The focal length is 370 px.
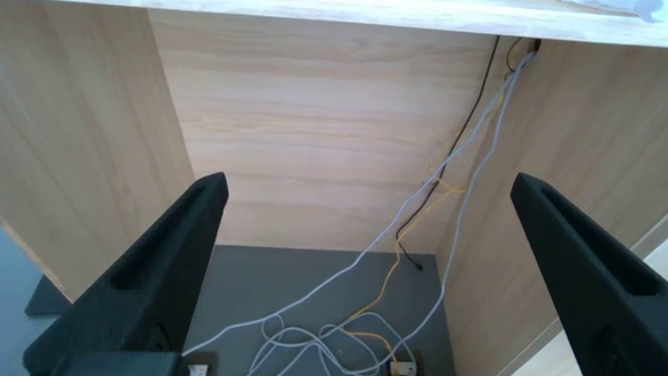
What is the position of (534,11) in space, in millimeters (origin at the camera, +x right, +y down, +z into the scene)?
(125, -110, 243)

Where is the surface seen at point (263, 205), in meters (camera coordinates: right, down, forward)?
(-0.198, 0.053, 1.110)

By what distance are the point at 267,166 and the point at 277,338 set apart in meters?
0.465

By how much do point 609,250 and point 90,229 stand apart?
68.8cm

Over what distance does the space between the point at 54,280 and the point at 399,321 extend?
2.702 ft

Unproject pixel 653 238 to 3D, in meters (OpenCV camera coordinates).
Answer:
(0.377, 0.060, 0.447)

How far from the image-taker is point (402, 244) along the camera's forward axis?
3.938 feet

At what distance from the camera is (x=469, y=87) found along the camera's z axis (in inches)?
32.91

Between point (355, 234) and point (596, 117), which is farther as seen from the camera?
point (355, 234)

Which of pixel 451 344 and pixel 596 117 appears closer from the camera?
pixel 596 117

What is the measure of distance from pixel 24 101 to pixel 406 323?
38.00 inches

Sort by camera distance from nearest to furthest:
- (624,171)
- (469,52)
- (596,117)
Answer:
1. (624,171)
2. (596,117)
3. (469,52)

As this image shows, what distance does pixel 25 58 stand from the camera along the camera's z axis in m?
0.481

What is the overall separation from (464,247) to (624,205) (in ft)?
1.729

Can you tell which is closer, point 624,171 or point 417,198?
point 624,171

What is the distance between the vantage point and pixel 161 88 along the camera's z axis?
0.829m

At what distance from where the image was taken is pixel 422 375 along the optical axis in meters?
0.999

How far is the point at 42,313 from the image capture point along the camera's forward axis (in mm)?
1116

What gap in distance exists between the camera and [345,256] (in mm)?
1217

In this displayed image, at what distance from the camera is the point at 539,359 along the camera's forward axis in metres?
0.679

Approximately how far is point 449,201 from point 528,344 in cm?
45.3

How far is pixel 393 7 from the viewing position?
24.9 centimetres

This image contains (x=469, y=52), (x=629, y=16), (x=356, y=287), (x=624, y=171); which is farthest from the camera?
(x=356, y=287)
